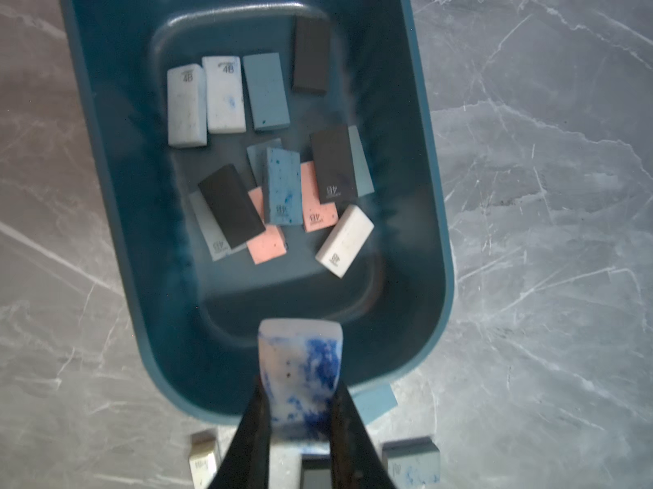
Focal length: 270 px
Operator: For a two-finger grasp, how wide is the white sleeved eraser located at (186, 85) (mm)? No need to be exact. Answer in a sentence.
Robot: That'd be about 25 mm.
